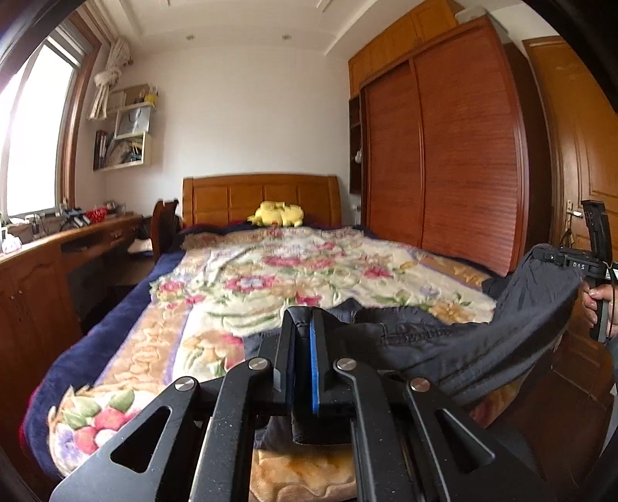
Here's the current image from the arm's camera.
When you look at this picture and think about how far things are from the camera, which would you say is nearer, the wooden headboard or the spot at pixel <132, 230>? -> the spot at pixel <132, 230>
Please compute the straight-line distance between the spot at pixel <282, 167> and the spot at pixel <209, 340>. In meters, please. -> 1.89m
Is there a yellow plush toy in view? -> yes
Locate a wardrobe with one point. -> <444, 162>
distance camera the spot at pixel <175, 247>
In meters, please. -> 1.39m
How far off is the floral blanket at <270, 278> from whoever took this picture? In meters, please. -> 0.96m
